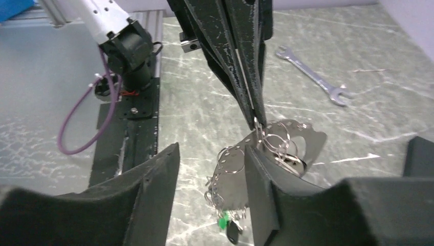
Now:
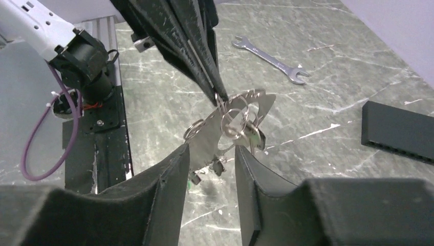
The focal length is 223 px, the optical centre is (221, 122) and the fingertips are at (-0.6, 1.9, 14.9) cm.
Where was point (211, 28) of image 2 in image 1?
[263, 42]
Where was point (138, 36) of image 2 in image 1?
[186, 36]
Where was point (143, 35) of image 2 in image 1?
[191, 36]
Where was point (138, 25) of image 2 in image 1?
[189, 27]
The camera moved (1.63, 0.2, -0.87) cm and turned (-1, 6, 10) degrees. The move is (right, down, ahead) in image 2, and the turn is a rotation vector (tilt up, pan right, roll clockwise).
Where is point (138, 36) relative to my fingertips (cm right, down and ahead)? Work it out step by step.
In image 1: (186, 36)
Lens distortion: small
With the camera's turn undone = (186, 36) rotated by (1, -6, -10) degrees = (146, 39)
Disparity in x = 146 - 138 = 8 px, too small to triangulate
Estimated depth ≈ 19.3 cm
Right of the camera = (x - centre x) · depth / focal length = (138 - 221) · 19.3 / 223 = -7.2 cm
Down from the camera = (y - centre y) · depth / focal length = (36 - 122) · 19.3 / 223 = -7.4 cm
From the fingertips = (right, down, depth) - fingertips = (-7.2, -7.4, 19.3) - (-0.6, 1.9, 14.9) = (-6.6, -9.3, 4.4) cm
Between the fingers? no
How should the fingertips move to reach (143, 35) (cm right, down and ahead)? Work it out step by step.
In image 1: (191, 36)
Lens distortion: small
With the camera's turn undone = (191, 36) rotated by (1, -6, -10) degrees = (151, 38)
Disparity in x = 151 - 143 = 8 px, too small to triangulate
Estimated depth ≈ 19.1 cm
Right of the camera = (x - centre x) · depth / focal length = (143 - 221) · 19.1 / 223 = -6.7 cm
Down from the camera = (y - centre y) · depth / focal length = (35 - 122) · 19.1 / 223 = -7.5 cm
From the fingertips = (right, down, depth) - fingertips = (-6.7, -7.5, 19.1) - (-0.6, 1.9, 14.9) = (-6.1, -9.4, 4.2) cm
Between the fingers? no
